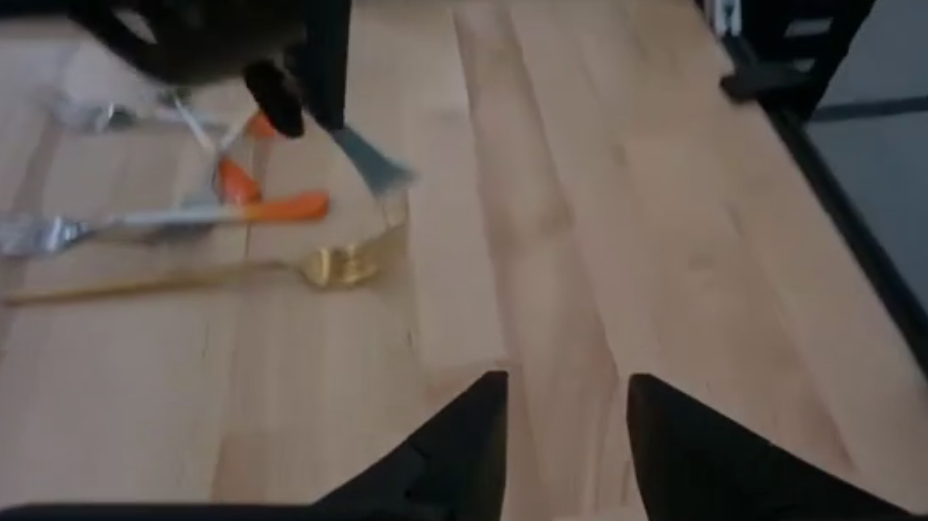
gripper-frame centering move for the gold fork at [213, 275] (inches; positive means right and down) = -7.1, 1.2
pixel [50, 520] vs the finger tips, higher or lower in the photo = lower
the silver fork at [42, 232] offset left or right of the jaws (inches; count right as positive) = -11.2
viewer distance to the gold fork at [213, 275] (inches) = 11.7
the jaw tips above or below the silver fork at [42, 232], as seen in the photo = below
